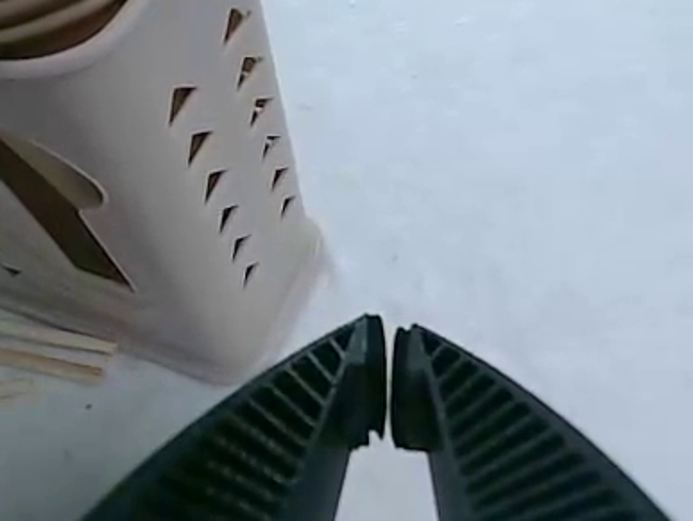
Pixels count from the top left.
The camera's distance to the point at (276,324) comes out to 28.6 cm.
The scene depth at the basket located at (115,151) is 17.3 cm.
Ranking the point at (348,77) and the point at (149,439) by depth, the farther comes out as the point at (348,77).
The straight-line distance between the point at (149,439) and the basket located at (115,151) is 13.5 cm.
